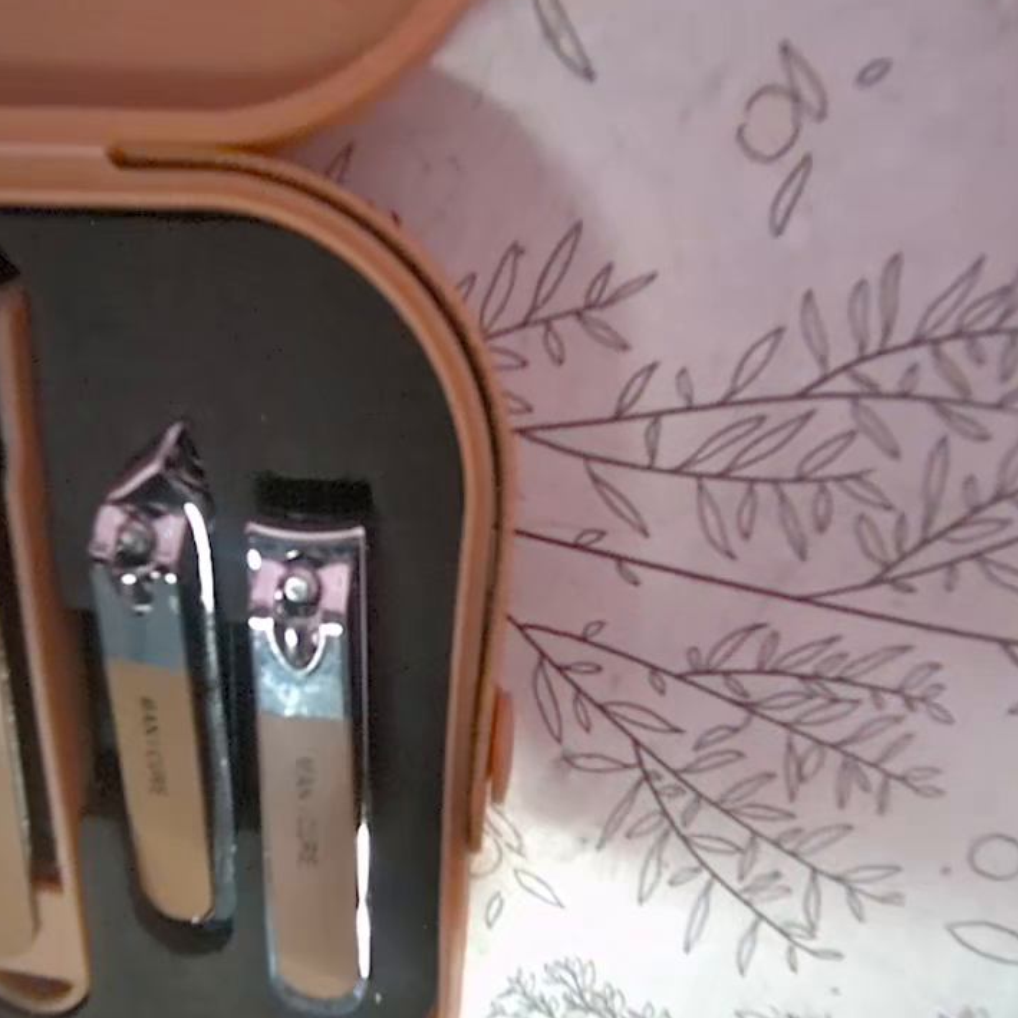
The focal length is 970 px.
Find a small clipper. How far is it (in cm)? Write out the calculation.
Pixel: (155, 573)
Opposite edges: (141, 457), (185, 920)
Apparent span = √((185 - 141)² + (920 - 457)²) = 465 px
True span ≈ 5.3 cm
Depth = focal length · true span / apparent span = 970 · 5.3 / 465 = 11.1 cm
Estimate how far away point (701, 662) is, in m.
0.11
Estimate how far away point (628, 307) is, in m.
0.10
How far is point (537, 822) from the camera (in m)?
0.12
